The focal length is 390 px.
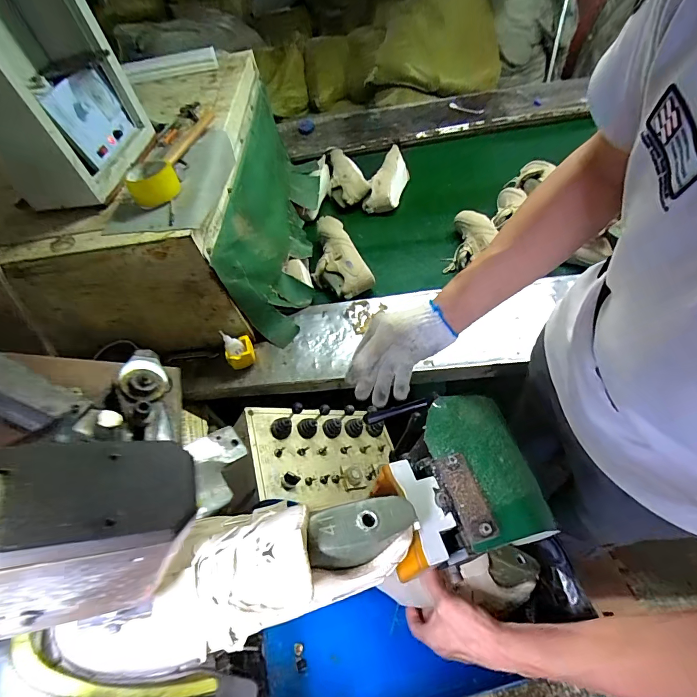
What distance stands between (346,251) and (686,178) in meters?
0.863

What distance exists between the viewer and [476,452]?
17.05 inches

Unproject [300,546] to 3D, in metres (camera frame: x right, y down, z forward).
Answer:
(-0.036, 0.148, 0.289)

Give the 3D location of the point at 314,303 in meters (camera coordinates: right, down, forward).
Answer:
(-0.092, -0.120, 1.030)

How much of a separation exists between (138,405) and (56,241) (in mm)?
603

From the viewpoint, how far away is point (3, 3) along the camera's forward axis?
0.710 metres

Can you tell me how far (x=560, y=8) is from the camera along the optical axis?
1905 millimetres

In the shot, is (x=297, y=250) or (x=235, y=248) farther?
(x=297, y=250)

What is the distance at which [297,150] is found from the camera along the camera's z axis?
144.6 cm

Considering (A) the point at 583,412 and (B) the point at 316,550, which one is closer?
(B) the point at 316,550

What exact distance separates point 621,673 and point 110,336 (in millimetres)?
1033

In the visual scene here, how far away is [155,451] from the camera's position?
0.178 meters

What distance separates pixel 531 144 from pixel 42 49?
1.367 metres

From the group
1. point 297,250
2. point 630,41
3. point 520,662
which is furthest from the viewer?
point 297,250

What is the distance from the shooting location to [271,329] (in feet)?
3.171

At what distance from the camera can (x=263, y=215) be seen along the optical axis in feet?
3.367

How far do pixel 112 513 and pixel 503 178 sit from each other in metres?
1.469

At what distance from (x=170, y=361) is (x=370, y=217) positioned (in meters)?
0.739

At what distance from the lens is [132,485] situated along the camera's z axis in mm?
165

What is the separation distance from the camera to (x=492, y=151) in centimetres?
132.2

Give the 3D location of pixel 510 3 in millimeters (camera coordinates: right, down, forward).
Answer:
(803, -1710, 1908)

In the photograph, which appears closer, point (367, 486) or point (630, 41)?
point (630, 41)

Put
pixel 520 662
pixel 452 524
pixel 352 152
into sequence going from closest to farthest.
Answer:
pixel 452 524
pixel 520 662
pixel 352 152
